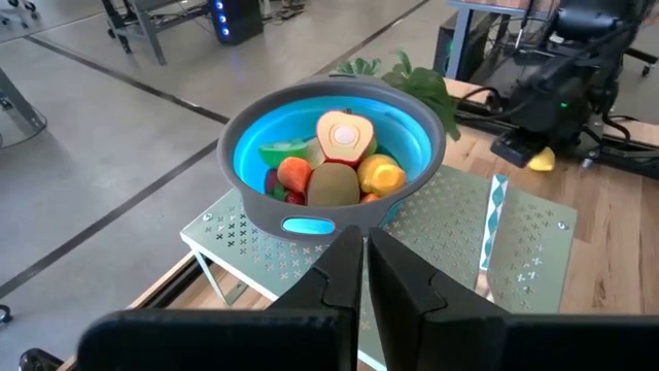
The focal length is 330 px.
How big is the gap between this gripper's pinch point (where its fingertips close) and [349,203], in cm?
17.9

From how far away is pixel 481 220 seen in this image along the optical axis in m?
0.32

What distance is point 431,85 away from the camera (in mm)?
397

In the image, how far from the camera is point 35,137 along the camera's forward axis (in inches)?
90.84

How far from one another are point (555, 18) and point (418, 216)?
31.3 centimetres

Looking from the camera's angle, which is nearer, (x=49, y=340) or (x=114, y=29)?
(x=49, y=340)

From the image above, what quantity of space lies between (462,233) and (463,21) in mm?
1545

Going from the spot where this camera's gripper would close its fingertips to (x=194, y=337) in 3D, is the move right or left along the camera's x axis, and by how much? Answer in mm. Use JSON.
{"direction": "left", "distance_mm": 25}

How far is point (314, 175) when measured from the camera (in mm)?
304

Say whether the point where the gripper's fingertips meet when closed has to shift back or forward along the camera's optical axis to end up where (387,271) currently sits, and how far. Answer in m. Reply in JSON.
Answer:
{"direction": "back", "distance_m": 0.031}

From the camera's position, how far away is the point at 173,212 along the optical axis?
1.72 metres

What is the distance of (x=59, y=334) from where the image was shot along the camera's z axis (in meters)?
1.27

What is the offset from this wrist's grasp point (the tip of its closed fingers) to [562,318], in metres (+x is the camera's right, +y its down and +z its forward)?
(0.015, -0.005, -0.074)

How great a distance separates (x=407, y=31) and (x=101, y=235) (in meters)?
3.20

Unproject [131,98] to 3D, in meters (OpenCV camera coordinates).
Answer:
(-1.607, -0.722, 2.656)

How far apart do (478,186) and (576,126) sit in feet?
1.18

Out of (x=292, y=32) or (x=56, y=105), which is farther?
(x=292, y=32)

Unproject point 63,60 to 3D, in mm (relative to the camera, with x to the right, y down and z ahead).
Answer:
(-2651, -1267, 3262)

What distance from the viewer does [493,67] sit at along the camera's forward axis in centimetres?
242.8

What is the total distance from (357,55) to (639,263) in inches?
115.03

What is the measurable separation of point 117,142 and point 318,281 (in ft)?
8.55

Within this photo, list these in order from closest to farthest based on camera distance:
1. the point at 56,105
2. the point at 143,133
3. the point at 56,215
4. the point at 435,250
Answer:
the point at 435,250 → the point at 56,215 → the point at 143,133 → the point at 56,105

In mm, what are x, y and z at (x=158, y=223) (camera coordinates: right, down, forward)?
(-875, 175, 1674)

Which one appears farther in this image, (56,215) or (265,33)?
(265,33)

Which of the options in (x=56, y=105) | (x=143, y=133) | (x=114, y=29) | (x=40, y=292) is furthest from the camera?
(x=114, y=29)

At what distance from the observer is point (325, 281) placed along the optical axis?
69 mm

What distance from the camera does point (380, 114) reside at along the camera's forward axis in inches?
13.94
